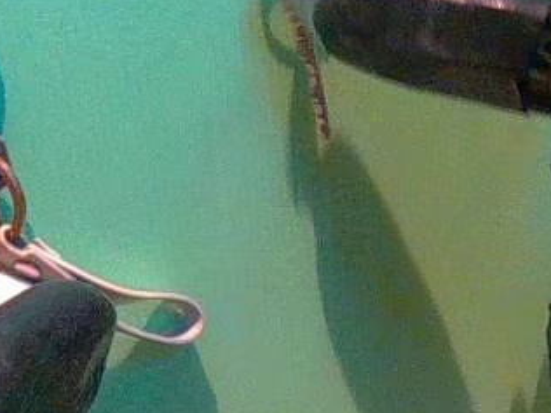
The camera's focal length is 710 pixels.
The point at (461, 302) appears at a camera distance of 26.5 cm.
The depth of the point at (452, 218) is 25.2 cm.
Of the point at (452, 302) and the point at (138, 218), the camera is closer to the point at (138, 218).
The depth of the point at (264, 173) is 21.4 cm.
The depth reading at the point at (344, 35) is 18.9 cm.
